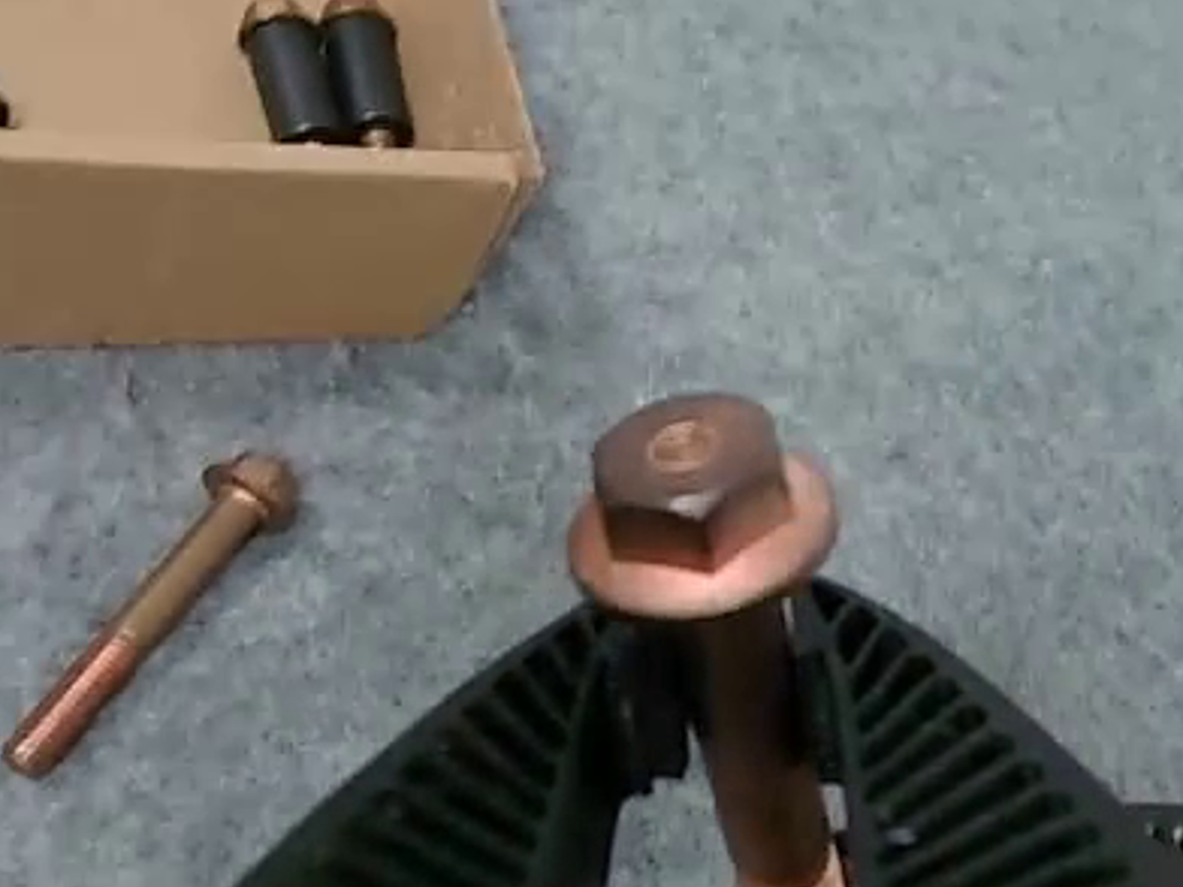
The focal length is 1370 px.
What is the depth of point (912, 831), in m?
0.095
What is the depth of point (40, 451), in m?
0.297
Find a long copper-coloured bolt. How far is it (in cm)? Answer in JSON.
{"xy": [251, 487], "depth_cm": 29.8}
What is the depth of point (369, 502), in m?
0.319
